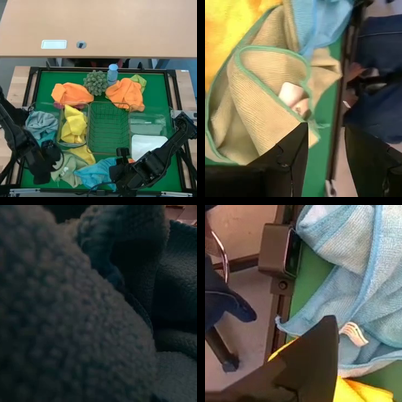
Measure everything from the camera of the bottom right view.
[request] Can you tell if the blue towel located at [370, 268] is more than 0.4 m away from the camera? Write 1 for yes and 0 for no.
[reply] 0
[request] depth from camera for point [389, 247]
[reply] 0.231 m.
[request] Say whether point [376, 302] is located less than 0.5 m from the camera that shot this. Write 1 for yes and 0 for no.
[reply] 1
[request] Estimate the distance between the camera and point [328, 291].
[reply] 0.312 m.
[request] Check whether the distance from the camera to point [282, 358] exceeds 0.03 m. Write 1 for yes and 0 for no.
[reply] 1
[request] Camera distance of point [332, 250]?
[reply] 0.251 m.
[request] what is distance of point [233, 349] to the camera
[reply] 1.208 m.
